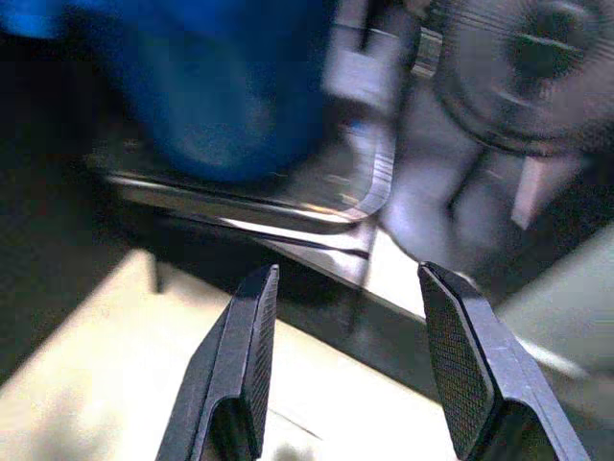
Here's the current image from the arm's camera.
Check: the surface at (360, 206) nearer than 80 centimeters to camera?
yes

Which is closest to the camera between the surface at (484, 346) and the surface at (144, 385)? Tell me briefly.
the surface at (484, 346)

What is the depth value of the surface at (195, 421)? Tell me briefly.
The depth is 6.4 centimeters.

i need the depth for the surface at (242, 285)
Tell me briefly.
Close to 9.2 centimeters.

